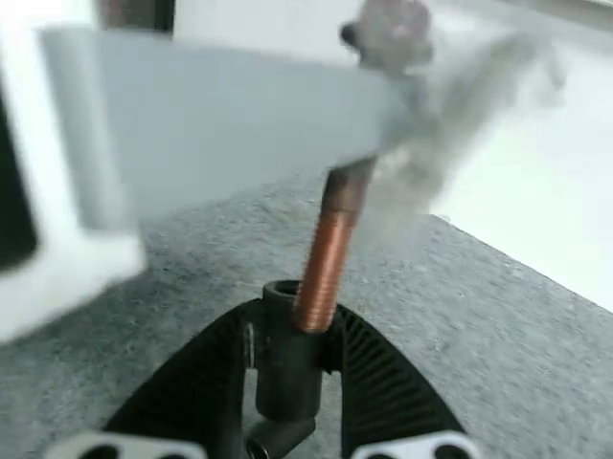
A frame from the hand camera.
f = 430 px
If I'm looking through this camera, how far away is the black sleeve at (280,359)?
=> 11.6 cm.
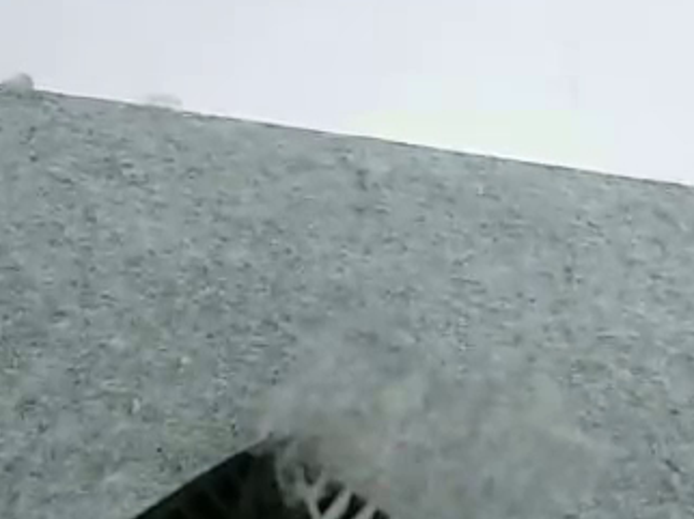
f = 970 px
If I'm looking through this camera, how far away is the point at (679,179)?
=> 50.7 cm.
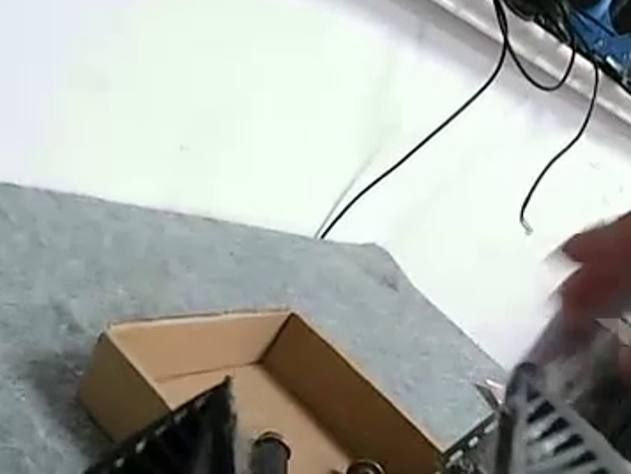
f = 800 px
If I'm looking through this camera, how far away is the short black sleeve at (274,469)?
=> 36.9 cm.
